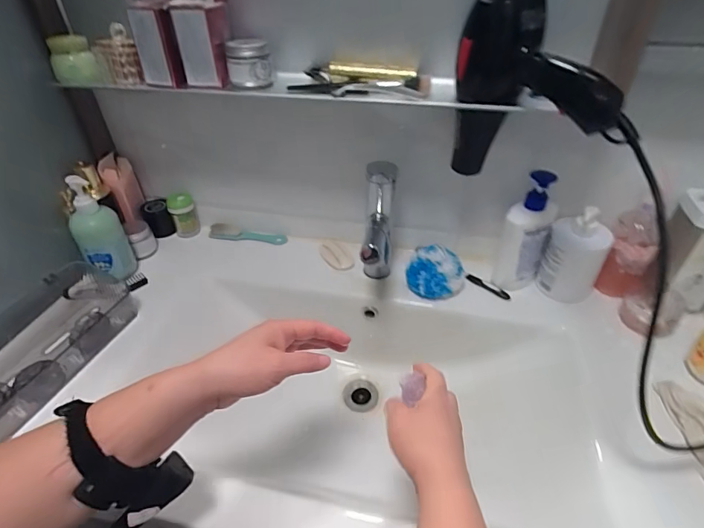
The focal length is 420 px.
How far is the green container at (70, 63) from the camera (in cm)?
58.0
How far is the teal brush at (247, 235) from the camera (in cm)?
82.7
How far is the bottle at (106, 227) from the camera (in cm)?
68.3
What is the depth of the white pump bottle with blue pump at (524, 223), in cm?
65.3
